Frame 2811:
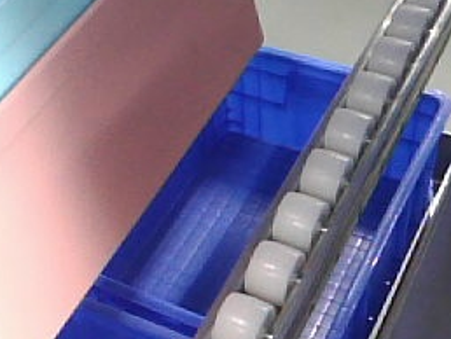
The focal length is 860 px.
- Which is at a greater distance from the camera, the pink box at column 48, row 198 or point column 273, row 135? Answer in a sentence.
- As for the pink box at column 48, row 198 and point column 273, row 135, the farther away is point column 273, row 135.
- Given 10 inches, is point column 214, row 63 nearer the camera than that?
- No.
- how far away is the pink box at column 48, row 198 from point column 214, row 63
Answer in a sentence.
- The straight-line distance between point column 214, row 63 and the pink box at column 48, row 198 is 5.4 inches.
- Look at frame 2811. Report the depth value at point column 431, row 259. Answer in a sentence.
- In camera coordinates, point column 431, row 259 has a depth of 15.7 inches.
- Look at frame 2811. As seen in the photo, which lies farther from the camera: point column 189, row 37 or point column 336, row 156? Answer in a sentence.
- Between point column 189, row 37 and point column 336, row 156, the more distant from the lens is point column 336, row 156.
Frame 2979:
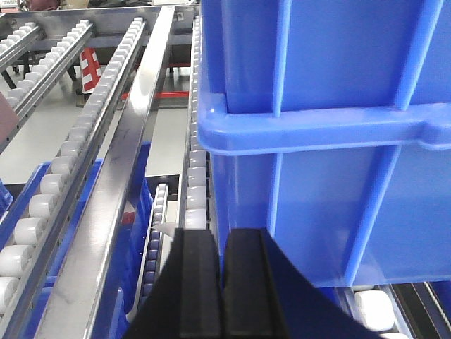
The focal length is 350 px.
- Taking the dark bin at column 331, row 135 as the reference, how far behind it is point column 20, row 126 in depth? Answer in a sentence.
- The camera's distance to point column 20, row 126 is greater than its distance to the dark bin at column 331, row 135 by 16.3 inches.
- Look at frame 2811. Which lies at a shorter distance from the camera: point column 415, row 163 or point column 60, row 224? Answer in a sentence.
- Comparing how far point column 415, row 163 and point column 60, row 224 are from the camera, the nearer is point column 60, row 224.
